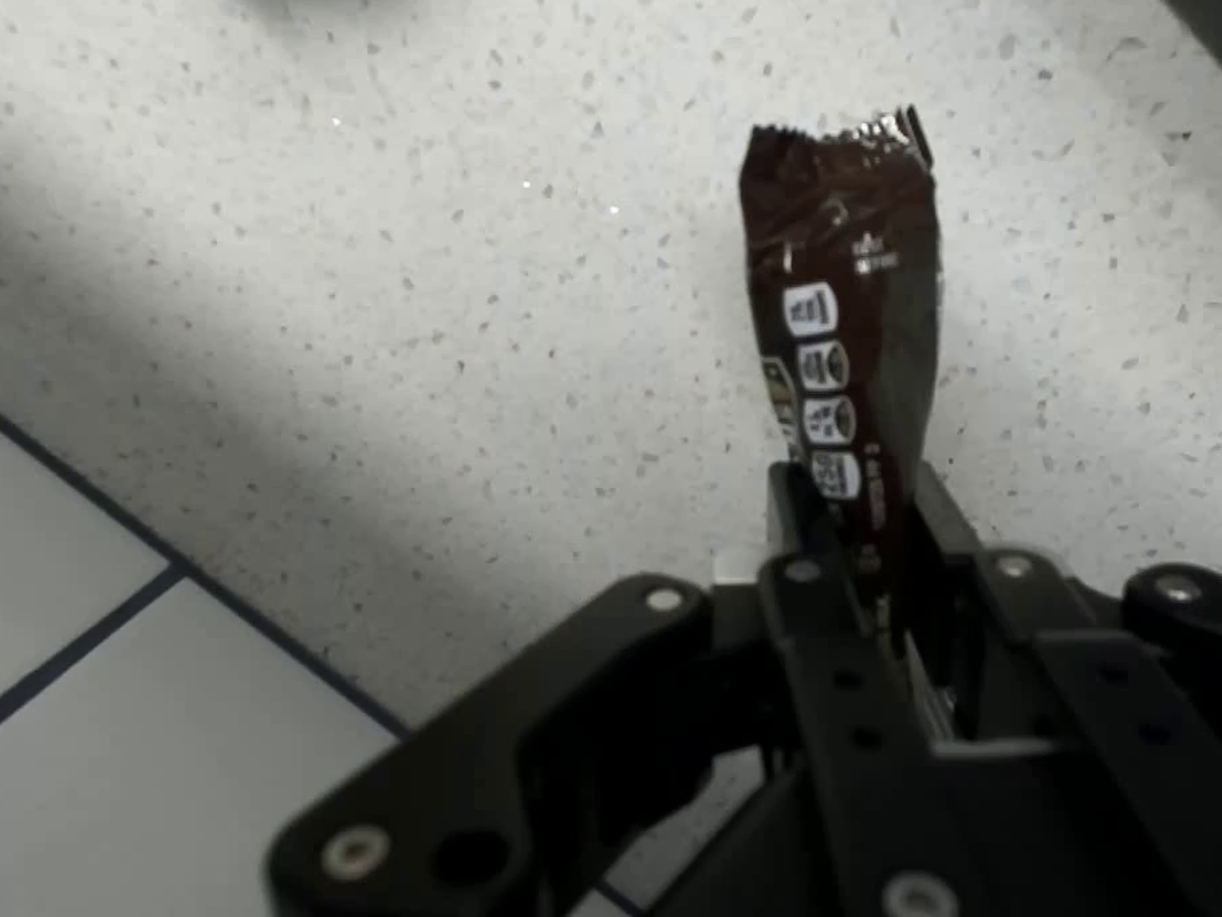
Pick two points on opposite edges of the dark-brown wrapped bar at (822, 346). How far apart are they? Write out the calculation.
Actual span ≈ 2.6 cm
Endpoints: (760, 352), (937, 337)
Apparent span = √((937 − 760)² + (352 − 337)²) = 178 px
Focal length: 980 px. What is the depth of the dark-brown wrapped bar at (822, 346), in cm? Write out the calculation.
Depth = focal length × actual span ÷ apparent span = 980 × 2.6 ÷ 178 = 14.3 cm
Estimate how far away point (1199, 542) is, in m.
0.219
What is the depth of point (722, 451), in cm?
23.1
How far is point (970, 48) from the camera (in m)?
0.191
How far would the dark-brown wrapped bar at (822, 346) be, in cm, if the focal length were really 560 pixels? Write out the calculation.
Depth = focal length × actual span ÷ apparent span = 560 × 2.6 ÷ 178 = 8.2 cm
